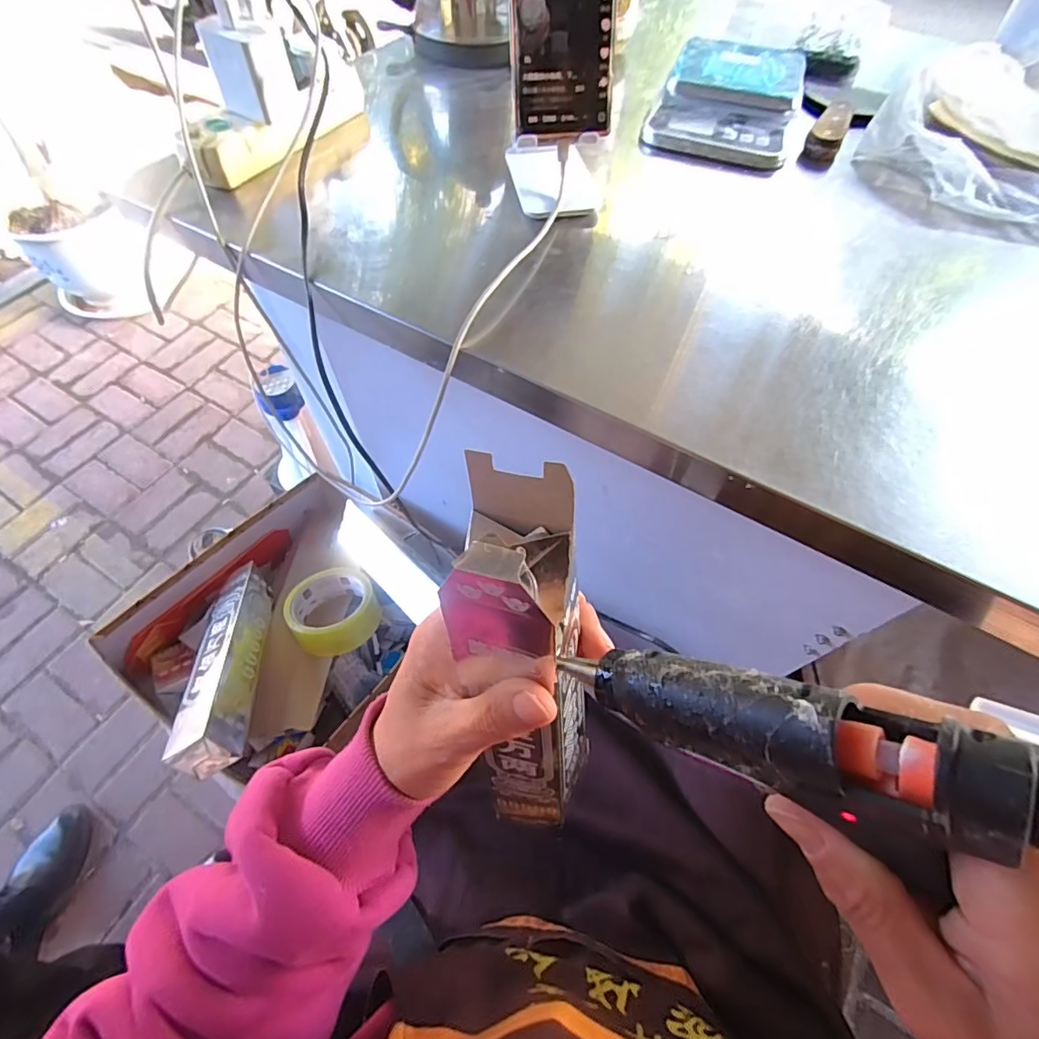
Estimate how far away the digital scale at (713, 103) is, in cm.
50.8
